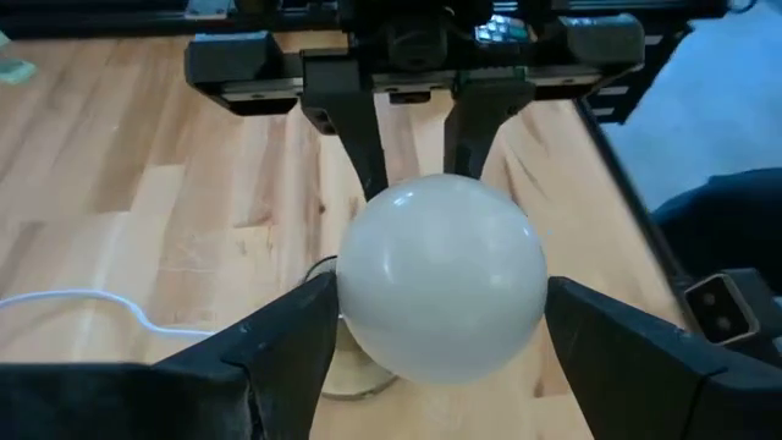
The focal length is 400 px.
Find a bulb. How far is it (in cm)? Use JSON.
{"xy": [441, 262], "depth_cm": 9.5}
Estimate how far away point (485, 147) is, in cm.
16.1
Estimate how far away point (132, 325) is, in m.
0.279
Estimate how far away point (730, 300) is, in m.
0.271
